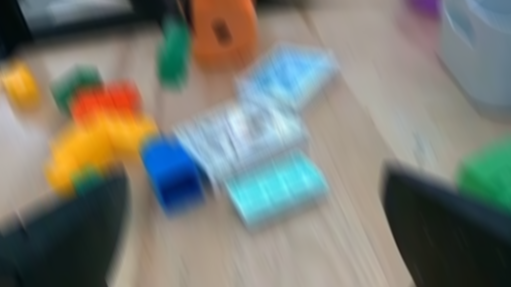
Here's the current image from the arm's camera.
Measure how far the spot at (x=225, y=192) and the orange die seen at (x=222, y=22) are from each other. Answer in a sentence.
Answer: It's about 21.1 cm.
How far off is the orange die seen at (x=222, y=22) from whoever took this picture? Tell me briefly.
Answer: 43.5 cm, roughly.
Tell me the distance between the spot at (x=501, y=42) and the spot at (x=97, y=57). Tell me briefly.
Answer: About 45.1 cm, straight-line.
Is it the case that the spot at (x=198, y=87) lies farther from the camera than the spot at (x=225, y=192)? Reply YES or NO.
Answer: YES.
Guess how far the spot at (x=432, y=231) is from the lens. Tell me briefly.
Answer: Looks like 9.0 cm.
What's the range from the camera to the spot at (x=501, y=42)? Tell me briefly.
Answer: Somewhere near 31.0 cm.
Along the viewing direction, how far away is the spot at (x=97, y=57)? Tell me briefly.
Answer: Roughly 52.7 cm.
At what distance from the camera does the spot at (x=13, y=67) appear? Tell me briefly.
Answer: Somewhere near 45.2 cm.
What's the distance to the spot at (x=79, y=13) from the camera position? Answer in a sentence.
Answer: It's about 62.2 cm away.
